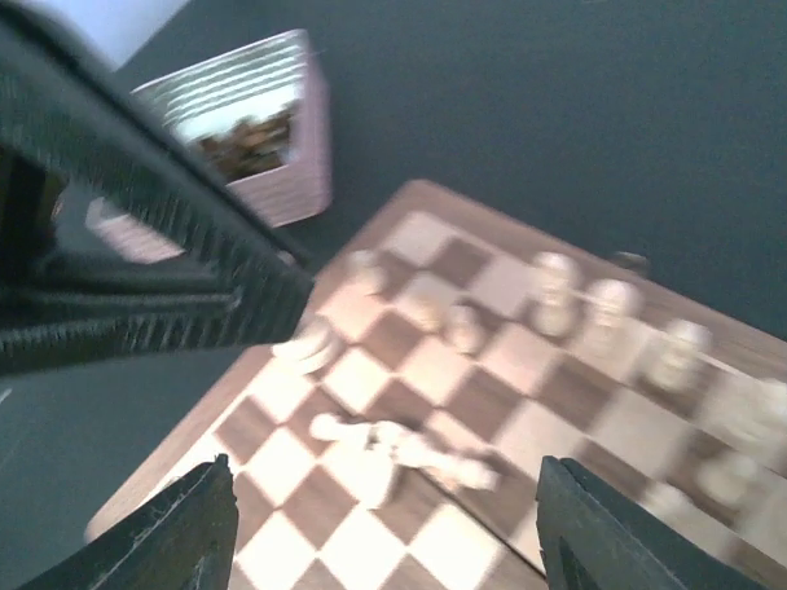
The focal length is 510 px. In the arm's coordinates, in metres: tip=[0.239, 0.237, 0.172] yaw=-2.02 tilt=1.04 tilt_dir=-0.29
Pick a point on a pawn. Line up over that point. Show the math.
Pawn: pixel (464, 333)
Where the gripper would land: (474, 567)
Error right in the picture ≈ 0.007 m
Error up in the picture ≈ 0.101 m
Picture right, in the arm's axes = (cos(yaw), sin(yaw)) = (cos(-2.02), sin(-2.02)) = (-0.434, -0.901)
Picture up, in the arm's axes = (-sin(yaw), cos(yaw)) = (0.901, -0.434)
Move = error right × picture right + error up × picture up = 0.007 × (-0.434, -0.901) + 0.101 × (0.901, -0.434) = (0.088, -0.050) m
Goal = tip + move = (0.239, 0.237) + (0.088, -0.050) = (0.327, 0.187) m
Distance to move = √(0.088² + (-0.050)²) = 0.101 m
Lined up before moving (within 0.02 m)? 0.101 ≥ 0.02, so no
